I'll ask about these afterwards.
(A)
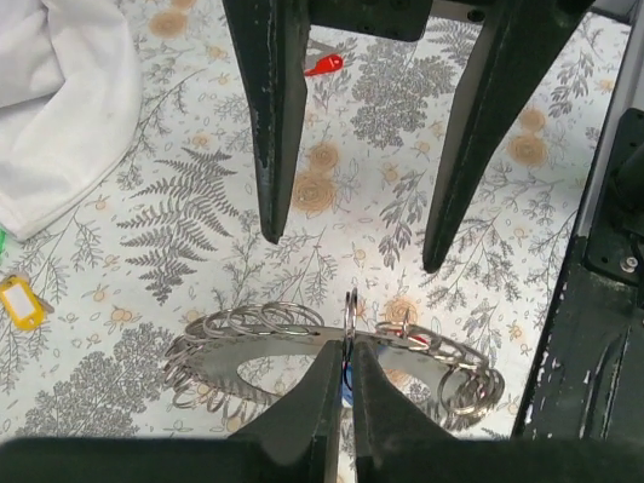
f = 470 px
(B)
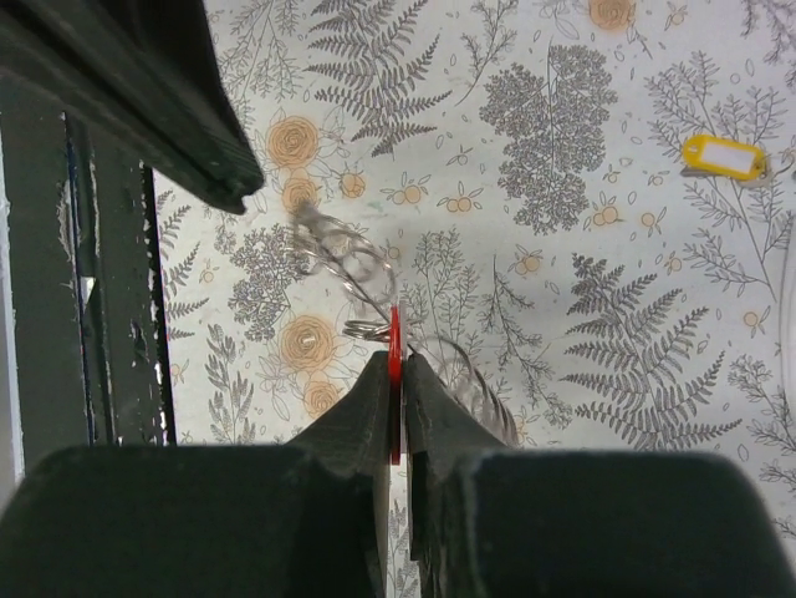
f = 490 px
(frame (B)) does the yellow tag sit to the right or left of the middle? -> Right
